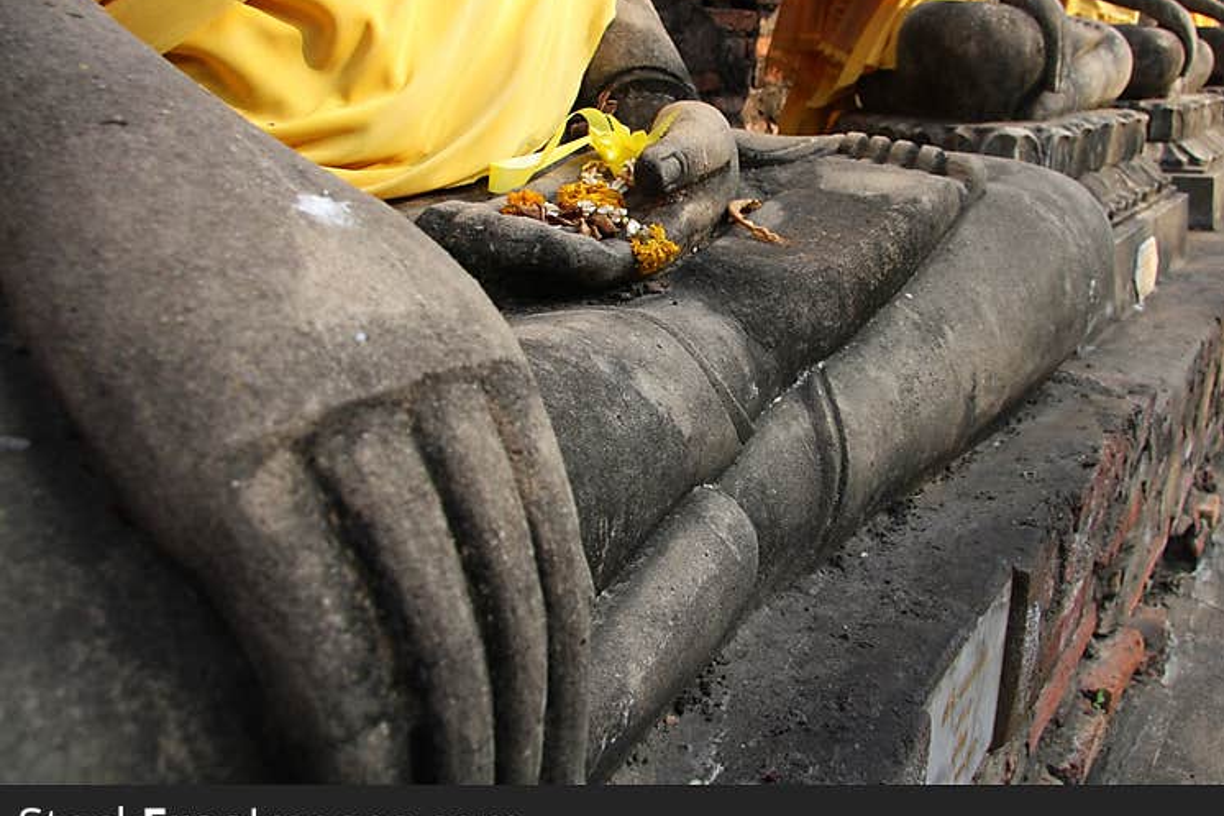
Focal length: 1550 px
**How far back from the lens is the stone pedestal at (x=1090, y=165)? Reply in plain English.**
Approximately 379 cm.

